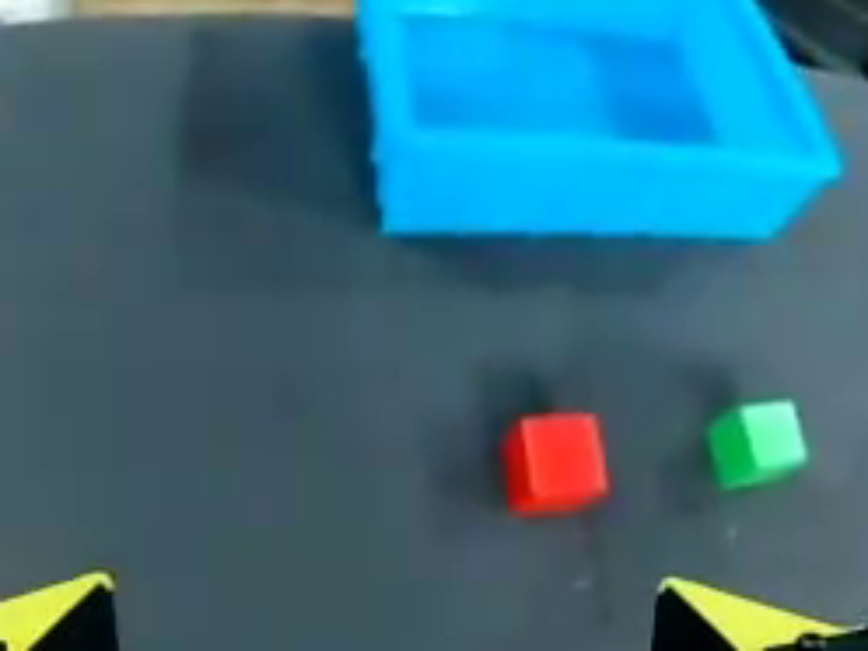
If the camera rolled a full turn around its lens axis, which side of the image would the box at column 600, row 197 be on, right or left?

right

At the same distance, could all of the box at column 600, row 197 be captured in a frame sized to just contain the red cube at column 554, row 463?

no

